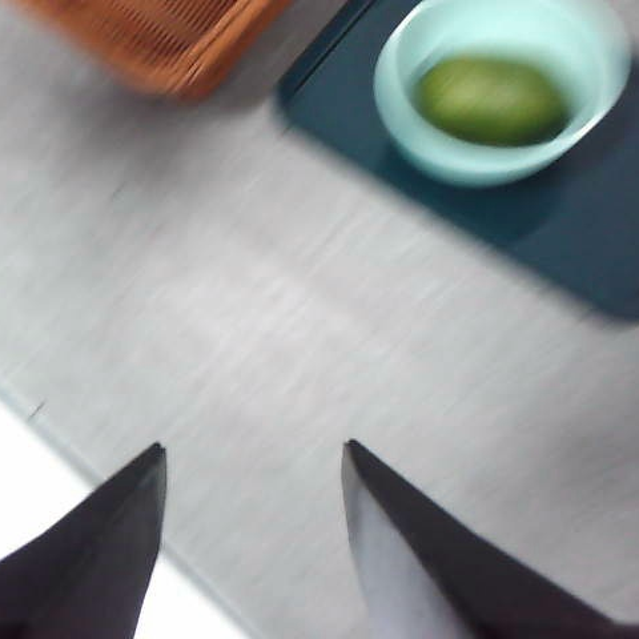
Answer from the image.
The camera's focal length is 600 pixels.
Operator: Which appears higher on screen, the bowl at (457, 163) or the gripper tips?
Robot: the bowl at (457, 163)
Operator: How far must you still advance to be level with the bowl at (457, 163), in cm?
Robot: 23.0 centimeters
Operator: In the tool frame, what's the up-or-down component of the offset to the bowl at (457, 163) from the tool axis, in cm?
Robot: up by 3.2 centimeters
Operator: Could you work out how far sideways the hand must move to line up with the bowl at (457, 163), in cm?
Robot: right by 11.1 centimeters
